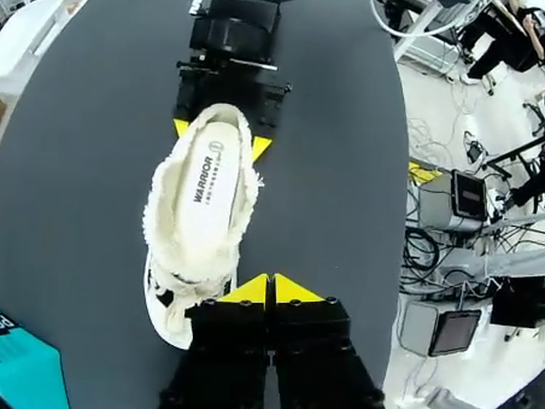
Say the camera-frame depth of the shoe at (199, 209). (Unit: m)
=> approximately 0.267m
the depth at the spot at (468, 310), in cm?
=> approximately 74.9cm
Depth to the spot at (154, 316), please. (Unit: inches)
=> approximately 8.7in
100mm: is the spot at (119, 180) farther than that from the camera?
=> yes
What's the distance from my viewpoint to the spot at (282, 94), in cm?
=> approximately 26.0cm
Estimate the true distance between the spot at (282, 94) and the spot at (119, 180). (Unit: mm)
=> approximately 222mm
